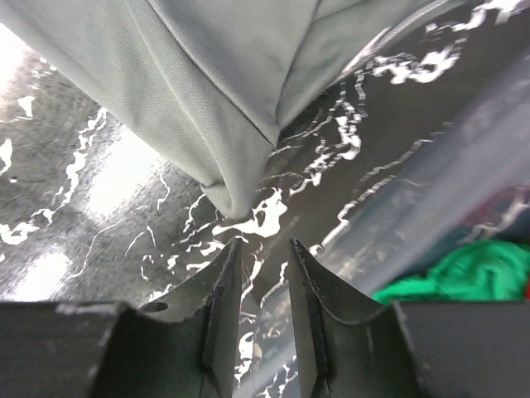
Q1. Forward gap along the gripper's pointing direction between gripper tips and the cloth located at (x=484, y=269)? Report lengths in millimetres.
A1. about 45 mm

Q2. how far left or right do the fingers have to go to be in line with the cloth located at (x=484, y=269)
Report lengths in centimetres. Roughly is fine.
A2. right: 18 cm

